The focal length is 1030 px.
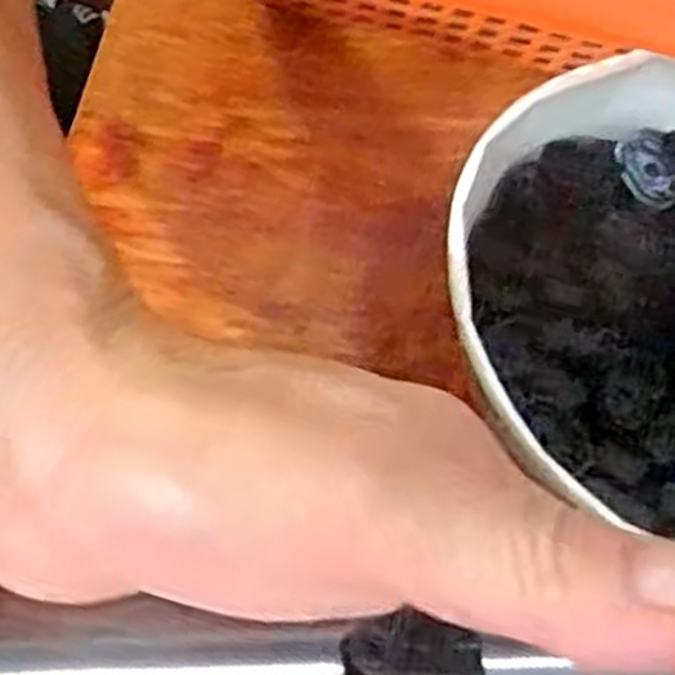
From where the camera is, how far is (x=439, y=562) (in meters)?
0.168

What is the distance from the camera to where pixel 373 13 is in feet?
1.002

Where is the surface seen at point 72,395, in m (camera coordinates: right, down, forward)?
(-0.044, 0.009, 0.173)

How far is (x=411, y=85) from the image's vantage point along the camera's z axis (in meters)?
0.330

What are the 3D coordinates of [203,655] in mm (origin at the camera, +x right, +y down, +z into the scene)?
(-24, 55, 194)

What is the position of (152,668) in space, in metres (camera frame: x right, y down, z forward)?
(-0.034, 0.057, 0.194)

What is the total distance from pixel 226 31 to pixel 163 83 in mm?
28

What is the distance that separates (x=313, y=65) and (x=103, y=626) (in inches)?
7.85

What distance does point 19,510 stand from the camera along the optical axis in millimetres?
181

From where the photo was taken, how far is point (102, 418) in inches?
6.73

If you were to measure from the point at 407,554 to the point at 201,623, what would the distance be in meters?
0.048

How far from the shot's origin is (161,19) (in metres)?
0.329

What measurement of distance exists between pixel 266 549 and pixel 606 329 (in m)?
0.160

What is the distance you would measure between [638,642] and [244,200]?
0.190 m

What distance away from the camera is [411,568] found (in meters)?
0.170

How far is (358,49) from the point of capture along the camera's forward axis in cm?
33.2

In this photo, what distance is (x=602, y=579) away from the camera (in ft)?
0.556
